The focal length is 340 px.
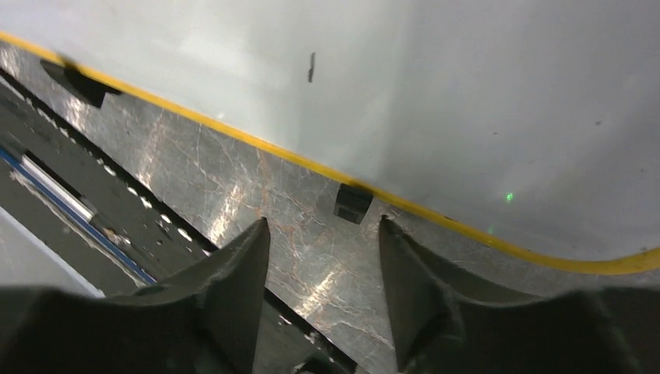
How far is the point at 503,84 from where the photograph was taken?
0.125m

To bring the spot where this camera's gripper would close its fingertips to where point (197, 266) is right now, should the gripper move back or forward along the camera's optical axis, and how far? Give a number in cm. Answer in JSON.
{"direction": "back", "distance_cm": 5.8}

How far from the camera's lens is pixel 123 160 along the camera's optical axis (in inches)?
8.36

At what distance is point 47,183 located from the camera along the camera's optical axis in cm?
24.9

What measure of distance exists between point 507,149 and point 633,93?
42 mm

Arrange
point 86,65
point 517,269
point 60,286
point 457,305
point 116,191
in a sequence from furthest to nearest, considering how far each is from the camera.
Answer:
point 60,286 > point 116,191 > point 86,65 > point 517,269 > point 457,305

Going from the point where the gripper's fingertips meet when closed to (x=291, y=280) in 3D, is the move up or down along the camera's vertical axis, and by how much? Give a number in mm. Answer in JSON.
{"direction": "down", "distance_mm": 38}

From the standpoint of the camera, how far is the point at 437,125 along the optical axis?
0.453 ft

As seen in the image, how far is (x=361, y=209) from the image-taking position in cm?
13.5

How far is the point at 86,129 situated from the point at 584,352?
262 mm

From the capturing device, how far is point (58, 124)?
22.3 cm

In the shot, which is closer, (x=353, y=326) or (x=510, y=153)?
(x=510, y=153)

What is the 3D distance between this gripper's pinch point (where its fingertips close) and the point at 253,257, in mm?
36

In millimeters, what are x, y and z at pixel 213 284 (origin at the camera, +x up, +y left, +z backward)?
(-24, 29, -85)

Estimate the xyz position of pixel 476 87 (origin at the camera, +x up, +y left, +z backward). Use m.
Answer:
(0.039, -0.057, -0.129)

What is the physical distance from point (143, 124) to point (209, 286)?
15.2cm

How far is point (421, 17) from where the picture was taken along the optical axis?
0.417 feet

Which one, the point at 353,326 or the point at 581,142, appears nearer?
the point at 581,142

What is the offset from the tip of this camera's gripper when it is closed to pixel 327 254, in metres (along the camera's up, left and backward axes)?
(-0.019, -0.001, -0.032)

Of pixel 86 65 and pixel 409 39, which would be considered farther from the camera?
pixel 86 65

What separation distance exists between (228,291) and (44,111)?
22.0 cm

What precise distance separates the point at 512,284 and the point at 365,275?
69 mm

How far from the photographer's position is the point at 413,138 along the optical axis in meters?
0.143

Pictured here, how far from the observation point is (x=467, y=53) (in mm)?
126

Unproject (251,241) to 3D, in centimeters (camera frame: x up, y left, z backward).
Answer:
(-2.0, 2.8, -12.3)

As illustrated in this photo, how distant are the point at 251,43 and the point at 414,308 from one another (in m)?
0.130

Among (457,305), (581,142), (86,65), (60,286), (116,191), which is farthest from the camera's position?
(60,286)
